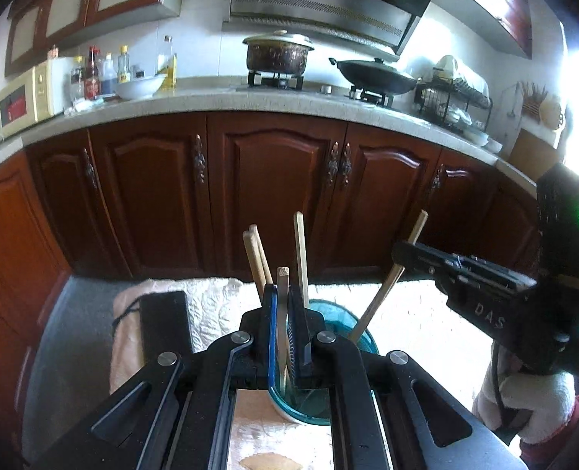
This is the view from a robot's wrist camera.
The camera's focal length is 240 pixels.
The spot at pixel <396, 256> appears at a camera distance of 0.17 m.
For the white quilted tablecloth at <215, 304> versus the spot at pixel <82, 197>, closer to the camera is the white quilted tablecloth at <215, 304>.
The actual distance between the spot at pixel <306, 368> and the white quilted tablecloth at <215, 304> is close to 0.27 m.
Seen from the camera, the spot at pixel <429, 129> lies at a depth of 0.63 m.
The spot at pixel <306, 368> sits 0.07 m from the camera.
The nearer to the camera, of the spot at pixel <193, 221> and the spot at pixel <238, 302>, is the spot at pixel <238, 302>.
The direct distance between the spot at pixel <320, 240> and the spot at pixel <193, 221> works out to 0.47 m.
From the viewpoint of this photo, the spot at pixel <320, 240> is 0.90 m away.
